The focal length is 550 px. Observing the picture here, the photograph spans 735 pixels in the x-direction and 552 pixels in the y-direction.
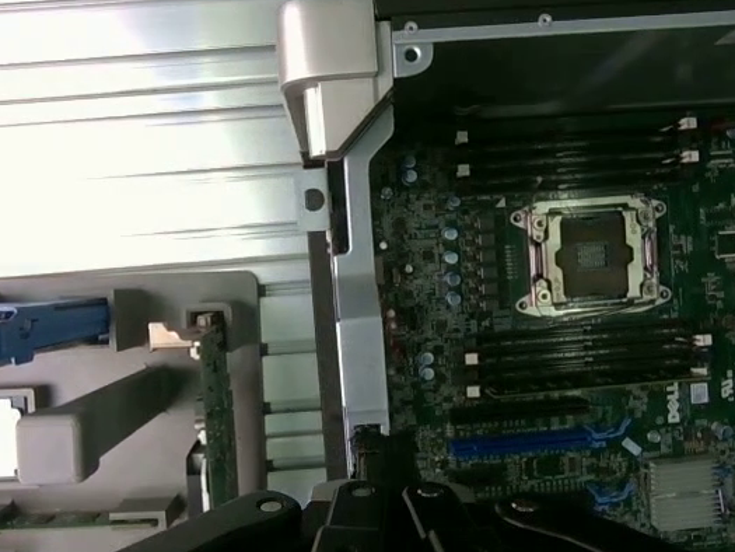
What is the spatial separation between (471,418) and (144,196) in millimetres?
259

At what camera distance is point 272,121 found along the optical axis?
0.368m

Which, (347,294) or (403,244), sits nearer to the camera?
(347,294)

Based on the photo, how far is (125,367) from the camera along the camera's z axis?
360mm

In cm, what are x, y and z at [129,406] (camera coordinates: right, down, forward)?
(-12.8, 7.0, 29.0)

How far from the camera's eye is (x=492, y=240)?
35.0cm

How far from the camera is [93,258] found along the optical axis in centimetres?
36.6

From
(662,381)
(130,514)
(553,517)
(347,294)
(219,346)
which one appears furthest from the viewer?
(662,381)

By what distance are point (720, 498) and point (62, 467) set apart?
386mm

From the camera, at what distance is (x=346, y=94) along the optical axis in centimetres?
20.5

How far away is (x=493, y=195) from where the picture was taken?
0.354 m

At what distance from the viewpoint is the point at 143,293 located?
0.360 metres

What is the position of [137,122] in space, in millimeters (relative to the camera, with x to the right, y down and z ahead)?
(-154, -103, 366)

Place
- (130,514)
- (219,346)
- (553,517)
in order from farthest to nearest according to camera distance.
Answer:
(130,514) → (219,346) → (553,517)

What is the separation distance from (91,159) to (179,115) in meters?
0.066

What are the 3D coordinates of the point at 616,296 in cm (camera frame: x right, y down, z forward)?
(16.0, 1.3, 35.6)

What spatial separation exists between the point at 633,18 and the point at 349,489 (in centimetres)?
20.1

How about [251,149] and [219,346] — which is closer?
[219,346]

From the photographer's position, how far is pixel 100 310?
31.4cm

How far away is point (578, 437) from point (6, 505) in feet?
1.233

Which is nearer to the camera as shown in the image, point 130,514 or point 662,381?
point 130,514

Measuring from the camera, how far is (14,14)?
36.3 centimetres

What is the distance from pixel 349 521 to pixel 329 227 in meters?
0.137
